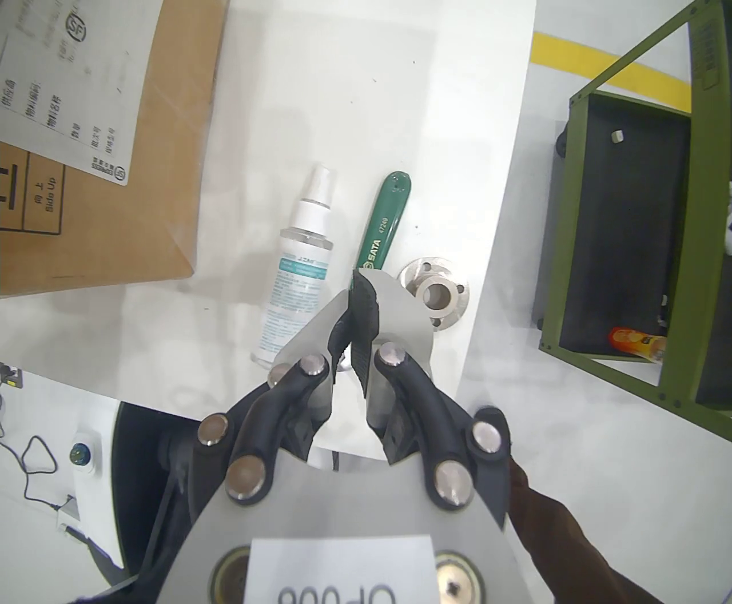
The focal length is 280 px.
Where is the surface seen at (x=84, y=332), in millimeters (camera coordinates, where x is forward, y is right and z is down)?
(230, -238, 36)

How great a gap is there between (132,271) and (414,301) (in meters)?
0.160

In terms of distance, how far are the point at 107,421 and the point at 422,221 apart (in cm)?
65.3

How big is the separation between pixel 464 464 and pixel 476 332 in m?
0.827

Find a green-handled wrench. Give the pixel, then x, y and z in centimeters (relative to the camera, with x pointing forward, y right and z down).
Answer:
[385, 221], at (19.8, 2.1, -5.1)

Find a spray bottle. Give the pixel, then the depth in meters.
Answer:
(299, 268), 0.177 meters

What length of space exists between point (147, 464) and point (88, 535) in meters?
0.222

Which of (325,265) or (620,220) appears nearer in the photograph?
(325,265)

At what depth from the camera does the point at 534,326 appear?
0.806 m

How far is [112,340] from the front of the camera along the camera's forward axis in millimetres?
229

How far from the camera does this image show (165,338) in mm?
227

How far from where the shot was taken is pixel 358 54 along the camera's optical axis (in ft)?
0.643

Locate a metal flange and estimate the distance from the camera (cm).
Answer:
[434, 294], 19.2 cm

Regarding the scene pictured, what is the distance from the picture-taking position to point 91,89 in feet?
0.366

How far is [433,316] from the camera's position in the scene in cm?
18.9

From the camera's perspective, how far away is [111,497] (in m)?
0.518

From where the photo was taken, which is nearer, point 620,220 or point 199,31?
point 199,31

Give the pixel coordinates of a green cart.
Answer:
(623,227)

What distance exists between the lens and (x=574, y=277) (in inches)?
26.02

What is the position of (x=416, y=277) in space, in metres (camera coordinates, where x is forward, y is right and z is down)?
(0.204, 0.045, -0.010)
